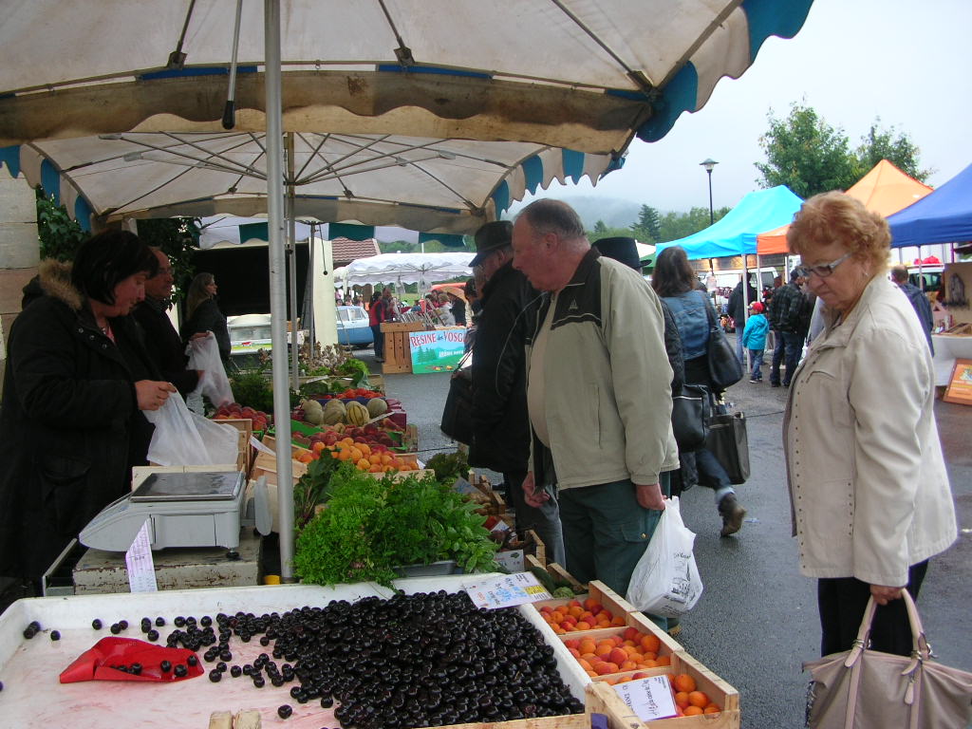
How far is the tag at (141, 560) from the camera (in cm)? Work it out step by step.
Endpoints: (146, 518), (153, 592)
Real size ≈ 19.4 cm
Apparent size = √((153 - 146)² + (592 - 518)²) = 74 px
Focal length ≈ 980 px
Depth = focal length × real size / apparent size = 980 × 19.4 / 74 = 256.9 cm
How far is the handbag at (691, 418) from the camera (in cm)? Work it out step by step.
Endpoints: (691, 385), (686, 453)
Real size ≈ 36.1 cm
Apparent size = √((691 - 686)² + (453 - 385)²) = 68 px
Depth = focal length × real size / apparent size = 980 × 36.1 / 68 = 520.3 cm
